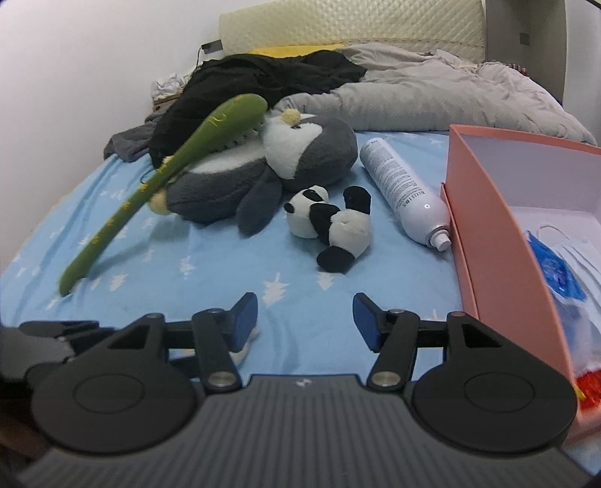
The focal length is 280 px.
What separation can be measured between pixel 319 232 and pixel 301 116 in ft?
0.675

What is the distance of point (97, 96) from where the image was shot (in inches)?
44.71

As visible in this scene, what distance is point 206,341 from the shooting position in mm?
72

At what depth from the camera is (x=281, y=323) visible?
9.92 inches

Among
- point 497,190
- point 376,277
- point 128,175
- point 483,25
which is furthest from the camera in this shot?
point 483,25

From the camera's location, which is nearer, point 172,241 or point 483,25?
point 172,241

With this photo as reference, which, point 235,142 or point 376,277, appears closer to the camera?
point 376,277

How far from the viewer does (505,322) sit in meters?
0.139

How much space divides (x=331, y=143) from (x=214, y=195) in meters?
0.172

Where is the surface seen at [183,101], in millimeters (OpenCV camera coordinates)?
(-282, -305, 553)

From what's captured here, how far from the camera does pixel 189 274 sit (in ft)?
1.011

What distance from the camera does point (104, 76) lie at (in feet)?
3.718

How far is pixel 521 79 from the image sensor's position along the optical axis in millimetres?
716

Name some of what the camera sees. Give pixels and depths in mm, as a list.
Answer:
- pink box (492,240): 177 mm
- white spray bottle (406,187): 317 mm

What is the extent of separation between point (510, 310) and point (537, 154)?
0.280m

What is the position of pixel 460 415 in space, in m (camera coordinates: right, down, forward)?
(0.031, 0.037, 0.040)

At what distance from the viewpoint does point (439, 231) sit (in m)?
0.276

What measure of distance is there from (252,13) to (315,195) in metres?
1.852
